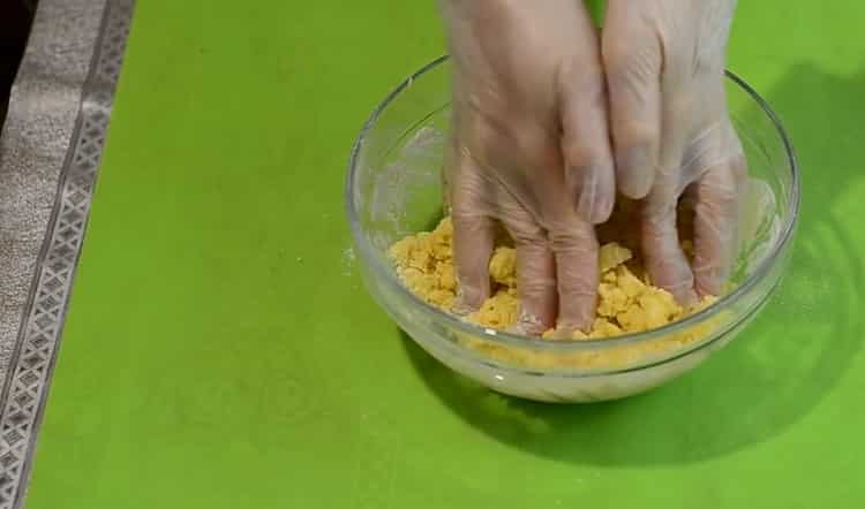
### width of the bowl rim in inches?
8.4

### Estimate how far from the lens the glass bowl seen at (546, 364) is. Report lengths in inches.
30.6

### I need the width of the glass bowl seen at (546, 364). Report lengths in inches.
8.9

